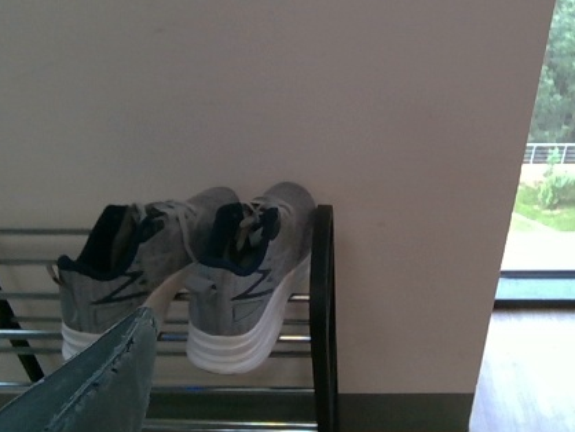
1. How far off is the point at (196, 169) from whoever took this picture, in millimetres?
657 mm.
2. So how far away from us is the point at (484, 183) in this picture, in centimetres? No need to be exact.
63 cm.
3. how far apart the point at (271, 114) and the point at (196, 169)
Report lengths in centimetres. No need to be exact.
12 cm.
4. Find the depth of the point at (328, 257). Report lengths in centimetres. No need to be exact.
56 cm.
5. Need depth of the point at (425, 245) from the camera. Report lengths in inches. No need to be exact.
27 in.
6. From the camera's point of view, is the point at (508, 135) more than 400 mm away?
Yes.
